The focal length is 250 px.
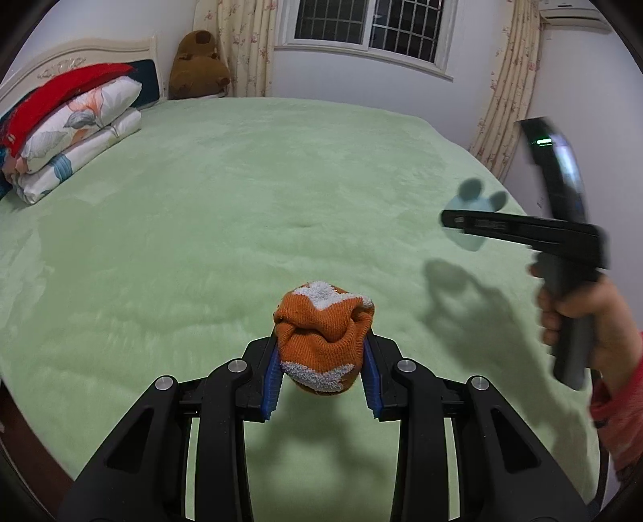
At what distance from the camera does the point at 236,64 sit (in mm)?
1521

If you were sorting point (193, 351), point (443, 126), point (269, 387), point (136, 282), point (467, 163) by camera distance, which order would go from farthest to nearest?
point (443, 126) > point (467, 163) > point (136, 282) > point (193, 351) > point (269, 387)

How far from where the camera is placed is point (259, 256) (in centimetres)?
28.8

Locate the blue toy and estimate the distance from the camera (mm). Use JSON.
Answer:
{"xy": [472, 201], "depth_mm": 219}

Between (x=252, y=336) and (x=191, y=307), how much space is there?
73 mm

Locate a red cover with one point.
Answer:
[54, 97]

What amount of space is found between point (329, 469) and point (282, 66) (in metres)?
2.403

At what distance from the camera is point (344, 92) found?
1.750 meters

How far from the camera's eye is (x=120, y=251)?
26.6cm

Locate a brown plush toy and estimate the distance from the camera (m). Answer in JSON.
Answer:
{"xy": [199, 66], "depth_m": 1.343}

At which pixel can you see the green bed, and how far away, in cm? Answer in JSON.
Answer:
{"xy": [201, 225], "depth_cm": 32.1}

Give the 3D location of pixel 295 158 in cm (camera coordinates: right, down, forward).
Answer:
(-6.3, -23.4, 52.7)

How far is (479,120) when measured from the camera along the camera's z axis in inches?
62.43

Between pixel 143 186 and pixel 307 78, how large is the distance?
76.02 inches

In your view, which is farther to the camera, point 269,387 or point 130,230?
point 130,230

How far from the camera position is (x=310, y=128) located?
73.7 centimetres

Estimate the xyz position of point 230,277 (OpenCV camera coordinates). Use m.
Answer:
(-0.103, 0.017, 0.260)

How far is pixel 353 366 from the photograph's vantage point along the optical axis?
0.299 ft

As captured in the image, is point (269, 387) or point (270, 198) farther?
point (270, 198)

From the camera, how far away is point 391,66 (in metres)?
1.524

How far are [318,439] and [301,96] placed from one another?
2304 millimetres
